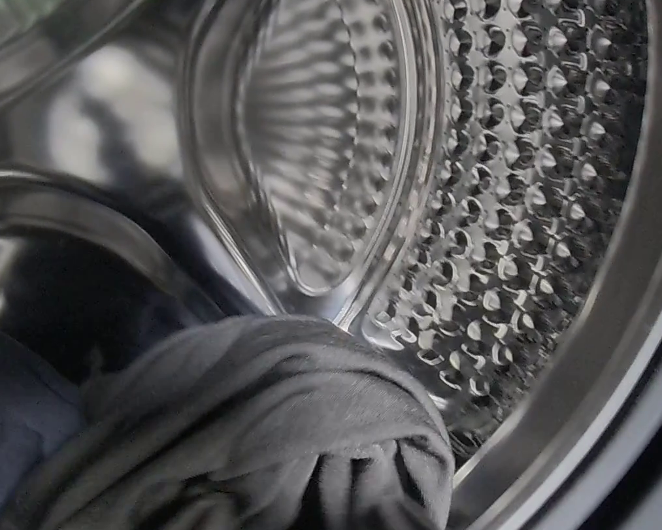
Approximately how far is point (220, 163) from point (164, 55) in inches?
2.81

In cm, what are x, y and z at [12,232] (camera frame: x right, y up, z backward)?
(-18.2, 2.6, -14.7)

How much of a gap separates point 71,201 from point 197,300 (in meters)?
0.109

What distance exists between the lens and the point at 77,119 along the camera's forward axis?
15.1 centimetres

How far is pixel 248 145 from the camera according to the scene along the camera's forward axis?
0.212 m

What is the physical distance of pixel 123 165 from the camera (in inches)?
6.87

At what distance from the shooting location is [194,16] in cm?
15.8

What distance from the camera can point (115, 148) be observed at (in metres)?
0.169

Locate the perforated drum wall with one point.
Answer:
(527, 144)

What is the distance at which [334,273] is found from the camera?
318mm

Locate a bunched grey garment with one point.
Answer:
(229, 442)

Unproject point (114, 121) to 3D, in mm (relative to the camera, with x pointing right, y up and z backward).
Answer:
(-117, 84, -163)

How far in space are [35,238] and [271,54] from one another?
0.184m

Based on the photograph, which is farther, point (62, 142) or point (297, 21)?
point (297, 21)

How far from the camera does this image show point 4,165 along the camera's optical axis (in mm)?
135

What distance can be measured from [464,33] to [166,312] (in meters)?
0.316

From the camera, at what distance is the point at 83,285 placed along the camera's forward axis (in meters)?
0.178

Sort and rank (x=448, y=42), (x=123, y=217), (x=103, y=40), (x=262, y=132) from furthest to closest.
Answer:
(x=448, y=42) → (x=262, y=132) → (x=123, y=217) → (x=103, y=40)
